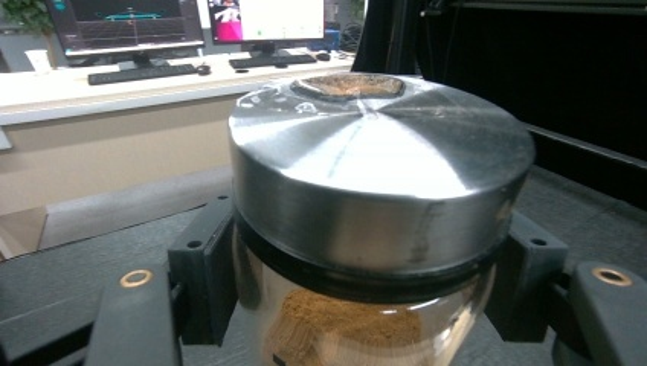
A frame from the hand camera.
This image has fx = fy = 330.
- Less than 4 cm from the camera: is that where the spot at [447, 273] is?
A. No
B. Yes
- A. No
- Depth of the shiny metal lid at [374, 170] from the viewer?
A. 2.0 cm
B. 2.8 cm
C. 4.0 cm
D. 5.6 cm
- D. 5.6 cm
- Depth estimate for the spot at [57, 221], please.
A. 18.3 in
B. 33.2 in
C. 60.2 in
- C. 60.2 in
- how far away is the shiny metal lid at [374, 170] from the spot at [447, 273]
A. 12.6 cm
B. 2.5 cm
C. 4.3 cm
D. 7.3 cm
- B. 2.5 cm
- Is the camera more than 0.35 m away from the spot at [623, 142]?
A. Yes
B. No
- A. Yes
